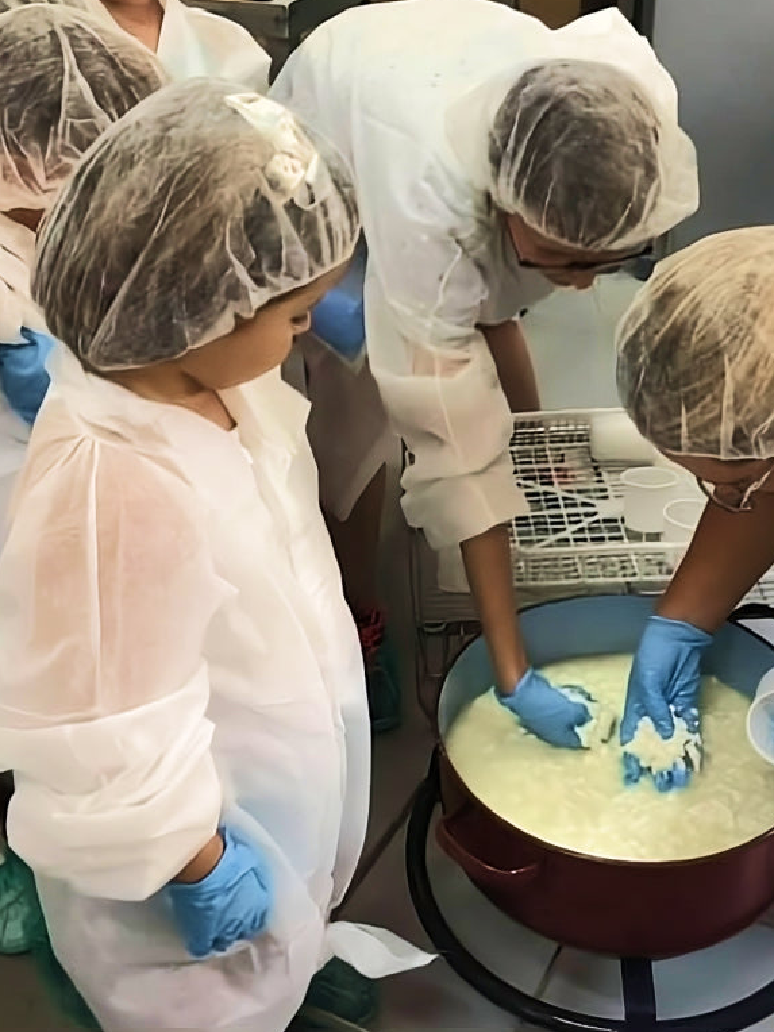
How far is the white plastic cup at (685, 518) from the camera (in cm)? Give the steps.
Edge pixels: (683, 498), (683, 544)
Physical span ~ 6.1 cm
Span in pixels = 544 - 498 = 46 px
Focal length ~ 1240 px
Distance from the camera = focal length * physical span / span in pixels = 1240 * 6.1 / 46 = 164.4 cm
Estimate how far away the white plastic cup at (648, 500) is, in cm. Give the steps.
Edge pixels: (648, 466), (648, 535)
Physical span ~ 9.3 cm
Span in pixels = 535 - 466 = 69 px
Distance from the camera = focal length * physical span / span in pixels = 1240 * 9.3 / 69 = 167.1 cm
